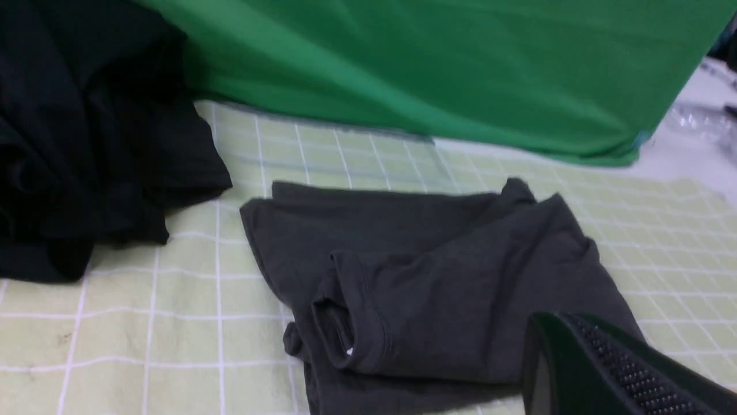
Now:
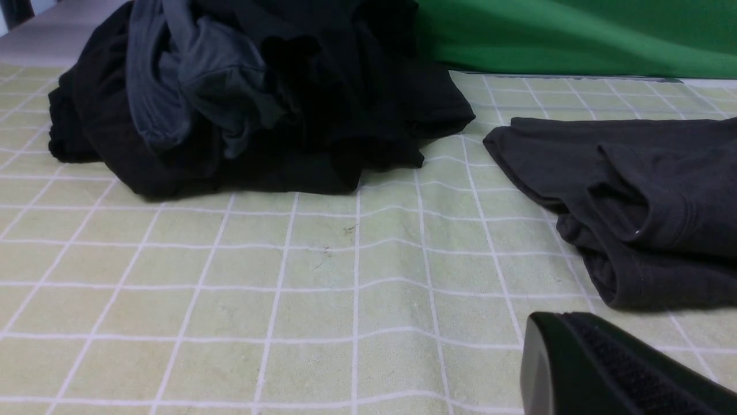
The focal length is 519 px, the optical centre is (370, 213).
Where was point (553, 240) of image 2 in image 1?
[281, 346]
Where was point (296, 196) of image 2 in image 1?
[3, 286]
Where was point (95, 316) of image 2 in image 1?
out of view
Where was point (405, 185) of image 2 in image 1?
[141, 273]
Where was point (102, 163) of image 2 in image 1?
out of view
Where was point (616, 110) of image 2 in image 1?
[372, 175]
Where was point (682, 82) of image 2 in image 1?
[434, 143]
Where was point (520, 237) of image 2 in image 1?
[251, 341]
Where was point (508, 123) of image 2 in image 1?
[268, 188]
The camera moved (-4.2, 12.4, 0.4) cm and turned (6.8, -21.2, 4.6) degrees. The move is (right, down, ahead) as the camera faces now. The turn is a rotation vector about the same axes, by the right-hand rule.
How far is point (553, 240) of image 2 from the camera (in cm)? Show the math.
Match in image 1: (281, 346)
Lens distortion: small
Corrected for the turn = (281, 346) rotated by (-6.8, 21.2, -4.6) degrees = (490, 415)
Parallax in y = 415 − 240 = 175 px
Pixels from centre = 415 − 213 = 202 px
Depth = (focal length × move down − pixels from centre × move ahead) / parallax = (519 × 12.4 − 202 × 0.4) / 175 = (6435.6 − 80.8) / 175 = 6354.8 / 175 = 36.3 cm
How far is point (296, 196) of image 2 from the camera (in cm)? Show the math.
Match in image 1: (3, 286)
Lens distortion: small
Corrected for the turn = (3, 286) rotated by (-6.8, 21.2, -4.6) degrees = (243, 352)
Parallax in y = 352 − 196 = 156 px
Pixels from centre = 352 − 213 = 139 px
Depth = (focal length × move down − pixels from centre × move ahead) / parallax = (519 × 12.4 − 139 × 0.4) / 156 = (6435.6 − 55.6) / 156 = 6380 / 156 = 40.9 cm
